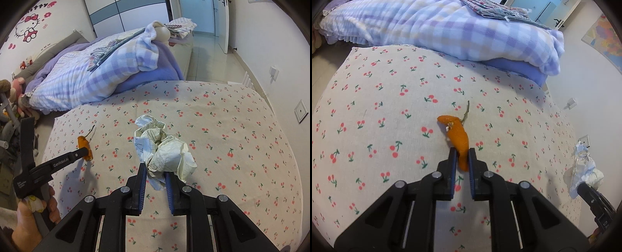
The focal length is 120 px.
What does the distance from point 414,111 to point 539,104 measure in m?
0.28

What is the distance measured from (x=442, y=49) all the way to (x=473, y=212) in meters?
0.26

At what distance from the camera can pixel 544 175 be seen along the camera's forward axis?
16.7 cm

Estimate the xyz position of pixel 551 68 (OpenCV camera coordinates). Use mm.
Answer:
(187, -113, 179)

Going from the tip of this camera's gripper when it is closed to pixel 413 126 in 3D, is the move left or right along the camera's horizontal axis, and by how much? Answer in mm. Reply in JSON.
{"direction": "left", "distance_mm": 56}

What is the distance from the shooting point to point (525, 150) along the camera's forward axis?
172 mm

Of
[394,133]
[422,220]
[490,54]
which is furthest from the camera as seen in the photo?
[490,54]

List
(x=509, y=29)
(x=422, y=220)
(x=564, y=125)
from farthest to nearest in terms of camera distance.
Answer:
(x=564, y=125)
(x=509, y=29)
(x=422, y=220)

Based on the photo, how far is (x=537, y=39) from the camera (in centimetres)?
14.3

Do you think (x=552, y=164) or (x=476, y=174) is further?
(x=552, y=164)

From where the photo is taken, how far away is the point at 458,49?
191mm

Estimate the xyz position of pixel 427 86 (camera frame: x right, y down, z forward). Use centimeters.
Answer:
(-4.9, -5.1, 16.0)

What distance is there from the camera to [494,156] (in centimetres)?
14.7

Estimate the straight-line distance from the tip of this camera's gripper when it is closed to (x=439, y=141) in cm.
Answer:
2.8

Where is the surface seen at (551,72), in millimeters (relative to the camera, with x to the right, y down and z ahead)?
(191, -106, 188)

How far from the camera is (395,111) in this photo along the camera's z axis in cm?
12.7

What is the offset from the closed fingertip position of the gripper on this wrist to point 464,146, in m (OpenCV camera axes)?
(0.002, -0.010, -0.011)

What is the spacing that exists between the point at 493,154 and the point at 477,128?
40 millimetres

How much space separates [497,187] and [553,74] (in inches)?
10.18

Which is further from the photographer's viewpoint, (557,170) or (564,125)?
(564,125)

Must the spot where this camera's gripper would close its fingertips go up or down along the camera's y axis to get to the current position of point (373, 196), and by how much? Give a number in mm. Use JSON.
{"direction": "down", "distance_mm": 40}

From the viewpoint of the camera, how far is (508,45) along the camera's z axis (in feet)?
0.53

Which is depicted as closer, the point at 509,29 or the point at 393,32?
the point at 509,29

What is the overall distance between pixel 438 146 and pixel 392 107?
75mm

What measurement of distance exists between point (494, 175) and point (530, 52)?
209 millimetres

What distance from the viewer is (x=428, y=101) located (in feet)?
0.49

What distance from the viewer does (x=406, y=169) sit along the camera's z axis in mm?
105
